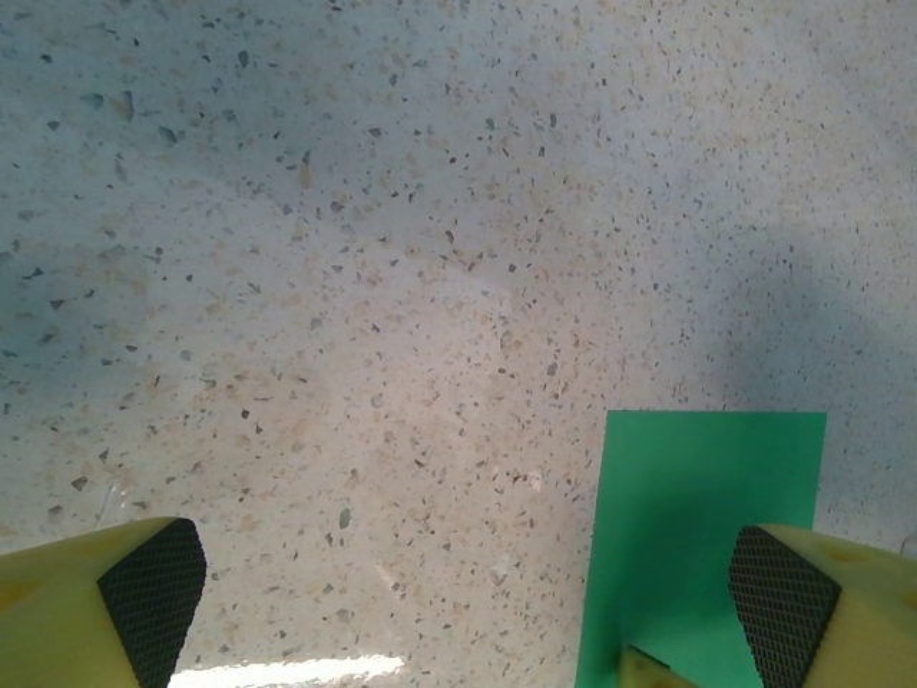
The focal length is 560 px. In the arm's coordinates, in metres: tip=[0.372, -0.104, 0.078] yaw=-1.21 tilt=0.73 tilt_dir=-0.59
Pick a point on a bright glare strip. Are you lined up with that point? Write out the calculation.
Bright glare strip: at (325, 667)
Spot straight below the gripper: (315, 455)
Offset right in the image ≈ 0.002 m
Offset up in the image ≈ -0.062 m
Image right, in the arm's axes = (cos(yaw), sin(yaw)) = (cos(-1.21), sin(-1.21)) = (0.353, -0.936)
Image up, in the arm's axes = (-sin(yaw), cos(yaw)) = (0.936, 0.353)
Move = offset right * image right + offset up * image up = 0.002 * (0.353, -0.936) + (-0.062) * (0.936, 0.353) = (-0.057, -0.024) m
New position = tip + move = (0.372, -0.104) + (-0.057, -0.024) = (0.315, -0.128) m
Length of the move = sqrt((-0.057)^2 + (-0.024)^2) = 0.062 m
Lined up (within 0.02 m)? 0.062 >= 0.02, so no
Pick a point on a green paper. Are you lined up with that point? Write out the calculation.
Green paper: at (685, 479)
Spot straight below the gripper: (315, 455)
Offset right in the image ≈ 0.167 m
Offset up in the image ≈ -0.038 m
Image right, in the arm's axes = (cos(yaw), sin(yaw)) = (cos(-1.21), sin(-1.21)) = (0.353, -0.936)
Image up, in the arm's axes = (-sin(yaw), cos(yaw)) = (0.936, 0.353)
Move = offset right * image right + offset up * image up = 0.167 * (0.353, -0.936) + (-0.038) * (0.936, 0.353) = (0.023, -0.170) m
New position = tip + move = (0.372, -0.104) + (0.023, -0.170) = (0.395, -0.274) m
Length of the move = sqrt(0.023^2 + (-0.170)^2) = 0.172 m
Lined up (within 0.02 m)? 0.172 >= 0.02, so no
